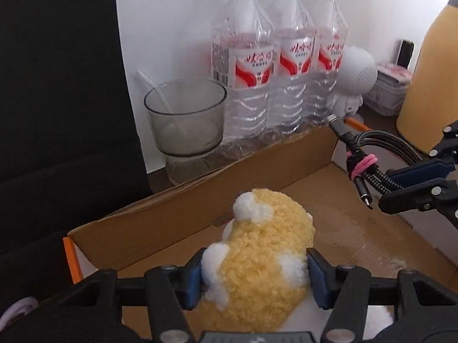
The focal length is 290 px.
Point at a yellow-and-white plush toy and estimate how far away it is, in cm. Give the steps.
Location: (260, 257)
Endpoints: (203, 256), (306, 267)
Size in pixels = sqrt((306 - 203)**2 + (267 - 256)**2) = 104 px
Actual size ~ 4.9 cm
Depth = focal length * actual size / size in pixels = 290 * 4.9 / 104 = 13.7 cm
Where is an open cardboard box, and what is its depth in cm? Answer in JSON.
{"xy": [168, 211], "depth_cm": 23.5}
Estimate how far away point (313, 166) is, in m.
0.347
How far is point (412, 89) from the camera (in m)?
0.404
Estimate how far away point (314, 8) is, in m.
0.310
